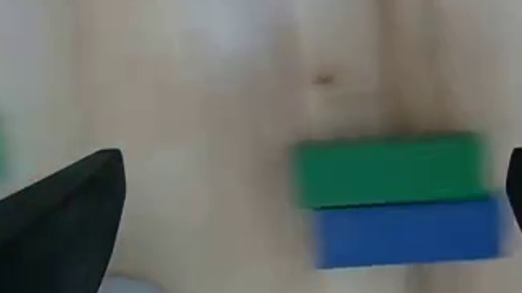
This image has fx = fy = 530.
Query: Does a band rising from the image's bottom edge touch the blue block near 430,232 before it touches the green block near 395,169?
Result: yes
Query: Turning the photo upside down by spinning it 180 degrees, on which side would the blue block near 430,232 appear, left or right?
Result: left
